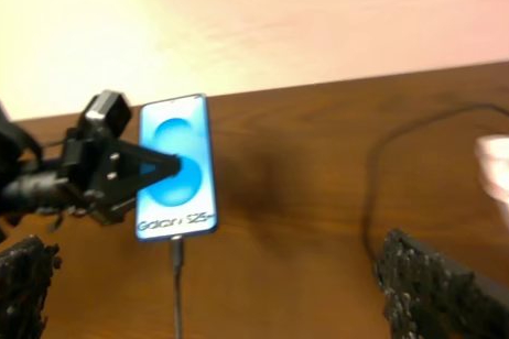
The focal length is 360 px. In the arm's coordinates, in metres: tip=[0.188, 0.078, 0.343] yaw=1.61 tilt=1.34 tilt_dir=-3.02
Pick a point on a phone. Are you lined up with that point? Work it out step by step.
Phone: pixel (177, 211)
Going straight down, the gripper lands: below the picture
Gap right in the picture ~ -0.081 m
Gap up in the picture ~ 0.160 m
Picture right, in the arm's axes = (cos(yaw), sin(yaw)) = (cos(1.61), sin(1.61)) = (-0.039, 0.999)
Picture up, in the arm's axes = (-sin(yaw), cos(yaw)) = (-0.999, -0.039)
Move = gap right * picture right + gap up * picture up = -0.081 * (-0.039, 0.999) + 0.160 * (-0.999, -0.039) = (-0.157, -0.087) m
New position = tip + move = (0.188, 0.078) + (-0.157, -0.087) = (0.031, -0.009) m
Distance to move = sqrt((-0.157)**2 + (-0.087)**2) = 0.179 m
Lined up (within 0.02 m)? 0.179 >= 0.02, so no
